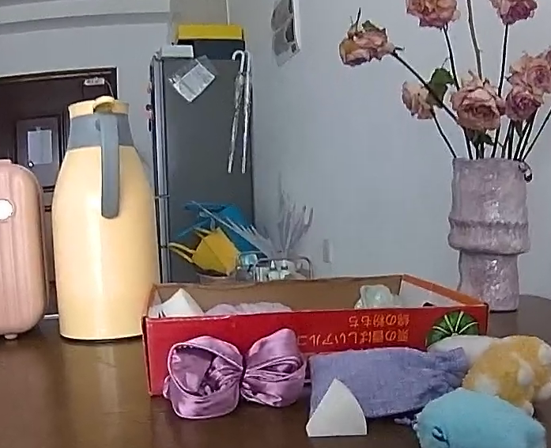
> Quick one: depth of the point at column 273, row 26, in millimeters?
2724 mm.
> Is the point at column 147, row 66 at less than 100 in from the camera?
Nope.
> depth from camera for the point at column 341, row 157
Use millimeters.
2098 mm.
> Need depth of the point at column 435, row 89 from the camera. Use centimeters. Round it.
82 cm.
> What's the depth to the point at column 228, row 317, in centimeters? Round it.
49 cm.
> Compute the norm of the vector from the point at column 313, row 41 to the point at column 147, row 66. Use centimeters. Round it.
286 cm.
